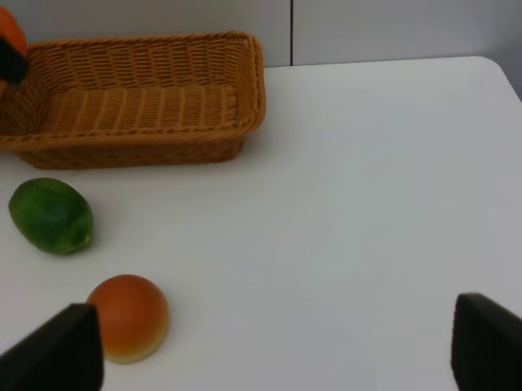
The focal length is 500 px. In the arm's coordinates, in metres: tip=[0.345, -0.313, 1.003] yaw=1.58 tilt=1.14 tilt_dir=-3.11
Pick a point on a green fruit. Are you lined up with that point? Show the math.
Green fruit: pixel (51, 213)
Going straight down, the gripper lands: below the image
Offset right in the image ≈ -0.189 m
Offset up in the image ≈ 0.232 m
Image right, in the arm's axes = (cos(yaw), sin(yaw)) = (cos(1.58), sin(1.58)) = (-0.009, 1.000)
Image up, in the arm's axes = (-sin(yaw), cos(yaw)) = (-1.000, -0.009)
Move = offset right * image right + offset up * image up = -0.189 * (-0.009, 1.000) + 0.232 * (-1.000, -0.009) = (-0.230, -0.191) m
Goal = tip + move = (0.345, -0.313) + (-0.230, -0.191) = (0.115, -0.504) m
Distance to move = sqrt((-0.230)^2 + (-0.191)^2) = 0.299 m
Lined up (within 0.02 m)? 0.299 >= 0.02, so no
